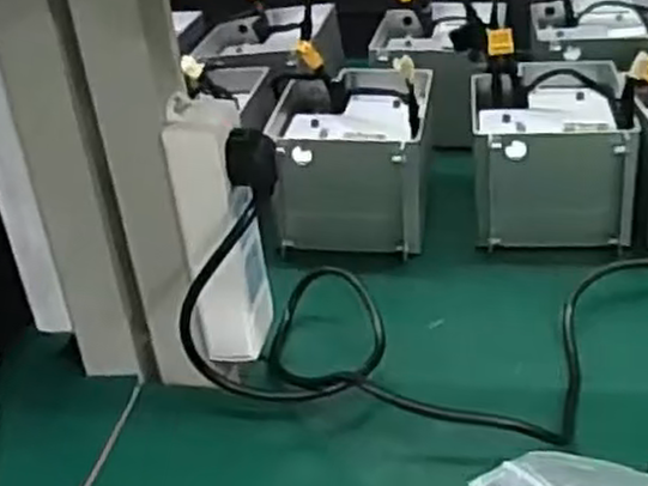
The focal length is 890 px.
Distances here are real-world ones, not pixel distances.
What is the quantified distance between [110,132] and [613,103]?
1.471 ft

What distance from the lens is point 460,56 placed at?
832mm

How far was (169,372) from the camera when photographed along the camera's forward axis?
24.16 inches

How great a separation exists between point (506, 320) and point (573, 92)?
0.242 meters

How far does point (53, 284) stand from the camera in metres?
0.607

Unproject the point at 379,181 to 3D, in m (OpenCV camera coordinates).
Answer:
(0.045, -0.050, 0.710)

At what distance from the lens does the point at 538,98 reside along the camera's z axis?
0.784 m

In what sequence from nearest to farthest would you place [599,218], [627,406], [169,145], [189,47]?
[169,145] < [627,406] < [599,218] < [189,47]

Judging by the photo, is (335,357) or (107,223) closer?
(107,223)

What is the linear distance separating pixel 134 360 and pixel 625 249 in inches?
15.45

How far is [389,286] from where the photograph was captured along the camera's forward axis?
708mm

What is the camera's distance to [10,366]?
646mm

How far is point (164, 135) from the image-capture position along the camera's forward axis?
1.721 feet

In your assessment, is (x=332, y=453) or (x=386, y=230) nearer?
(x=332, y=453)

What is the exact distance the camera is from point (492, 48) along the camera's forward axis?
774 millimetres

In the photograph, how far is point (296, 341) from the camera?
0.652m

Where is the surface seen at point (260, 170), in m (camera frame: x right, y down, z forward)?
(-0.038, -0.045, 0.542)

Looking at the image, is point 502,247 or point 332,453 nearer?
point 332,453

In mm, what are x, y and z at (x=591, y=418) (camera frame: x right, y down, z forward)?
(169, 109, 570)

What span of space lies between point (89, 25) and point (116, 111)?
54 mm

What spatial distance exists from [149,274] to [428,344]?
201 mm

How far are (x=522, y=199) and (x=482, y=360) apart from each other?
0.507ft

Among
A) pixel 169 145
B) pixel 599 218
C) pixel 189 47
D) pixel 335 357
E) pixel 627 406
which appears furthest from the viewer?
pixel 189 47
